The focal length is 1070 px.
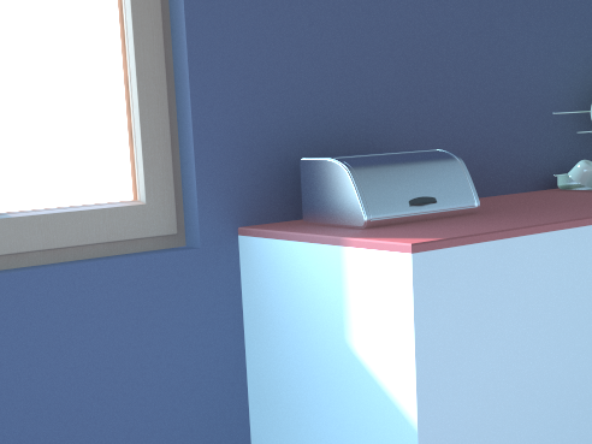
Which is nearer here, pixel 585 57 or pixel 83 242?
pixel 83 242

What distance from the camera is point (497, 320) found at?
7.23ft

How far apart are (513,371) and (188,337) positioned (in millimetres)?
744

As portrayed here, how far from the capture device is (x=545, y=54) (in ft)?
10.3

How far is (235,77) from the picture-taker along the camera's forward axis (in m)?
2.50

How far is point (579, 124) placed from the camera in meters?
3.25

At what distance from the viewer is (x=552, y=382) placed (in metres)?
2.32

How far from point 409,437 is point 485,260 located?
39 cm

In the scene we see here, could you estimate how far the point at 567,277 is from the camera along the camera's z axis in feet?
7.65

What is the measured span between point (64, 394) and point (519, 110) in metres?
1.56

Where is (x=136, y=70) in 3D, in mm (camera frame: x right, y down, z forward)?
(-350, -332, 2399)

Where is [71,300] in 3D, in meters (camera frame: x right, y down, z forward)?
(-0.48, 0.17, 2.28)

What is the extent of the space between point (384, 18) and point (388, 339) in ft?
3.24

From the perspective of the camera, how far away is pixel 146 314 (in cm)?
239

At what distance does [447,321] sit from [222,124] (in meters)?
0.73

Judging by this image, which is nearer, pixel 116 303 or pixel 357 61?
pixel 116 303

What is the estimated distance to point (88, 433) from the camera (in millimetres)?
2318

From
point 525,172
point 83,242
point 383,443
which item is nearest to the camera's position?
point 383,443

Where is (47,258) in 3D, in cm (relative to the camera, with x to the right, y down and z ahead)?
(-53, 8, 232)

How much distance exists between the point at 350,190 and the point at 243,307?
0.41m

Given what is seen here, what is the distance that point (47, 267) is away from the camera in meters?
2.26

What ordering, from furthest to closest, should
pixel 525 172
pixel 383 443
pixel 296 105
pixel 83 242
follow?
1. pixel 525 172
2. pixel 296 105
3. pixel 83 242
4. pixel 383 443

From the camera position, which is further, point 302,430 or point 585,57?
point 585,57
